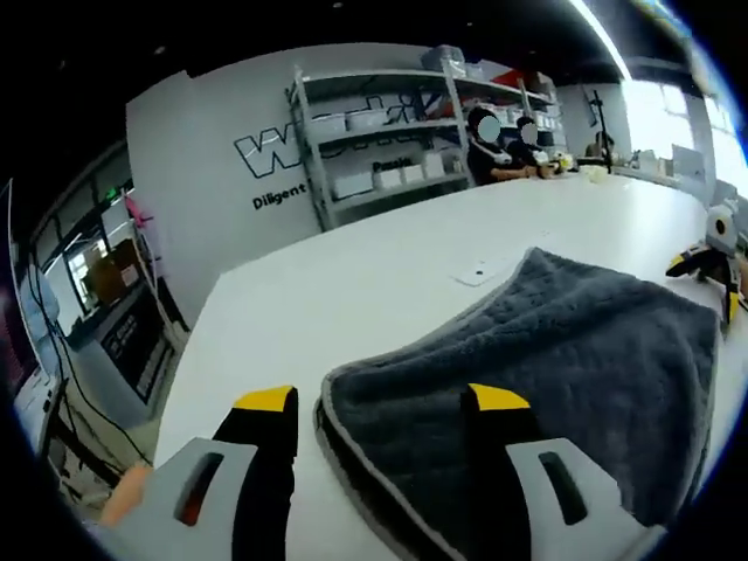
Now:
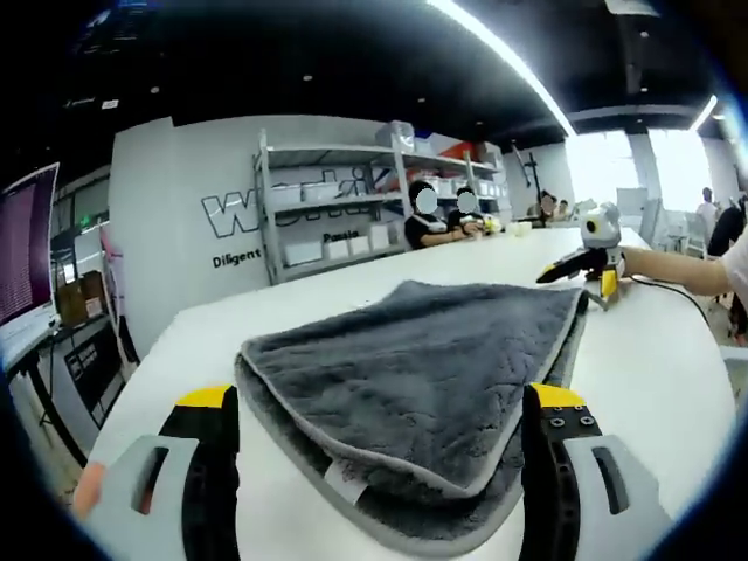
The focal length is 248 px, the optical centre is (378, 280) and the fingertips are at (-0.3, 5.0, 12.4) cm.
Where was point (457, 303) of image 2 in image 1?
[619, 311]
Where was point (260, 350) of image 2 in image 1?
[350, 397]
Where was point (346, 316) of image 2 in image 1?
[490, 333]
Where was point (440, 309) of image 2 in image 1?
[603, 321]
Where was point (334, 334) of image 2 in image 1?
[480, 372]
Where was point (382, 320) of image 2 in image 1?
[543, 342]
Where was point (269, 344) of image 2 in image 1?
[365, 387]
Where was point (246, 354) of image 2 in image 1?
[328, 404]
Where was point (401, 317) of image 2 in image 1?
[562, 335]
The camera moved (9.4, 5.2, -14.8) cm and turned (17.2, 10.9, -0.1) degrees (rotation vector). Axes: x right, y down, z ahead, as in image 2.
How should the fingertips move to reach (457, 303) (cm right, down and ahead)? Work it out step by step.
Match in image 1: (619, 311)
Lens distortion: too large to triangulate
Depth ≈ 32.5 cm
Right of the camera ≈ 10.8 cm
Down from the camera ≈ 3.2 cm
From the fingertips = (right, down, depth) − fingertips = (10.8, 3.2, 32.5) − (-0.3, 5.0, 12.4) = (11.1, -1.8, 20.1) cm
Between the fingers? no
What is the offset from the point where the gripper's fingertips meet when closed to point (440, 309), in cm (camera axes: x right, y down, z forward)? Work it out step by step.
Match in image 1: (603, 321)
Lens distortion: too large to triangulate
Depth ≈ 32.1 cm
Right of the camera ≈ 8.2 cm
Down from the camera ≈ 3.9 cm
From the fingertips = (right, down, depth) − fingertips = (8.2, 3.9, 32.1) − (-0.3, 5.0, 12.4) = (8.5, -1.1, 19.7) cm
Between the fingers? no
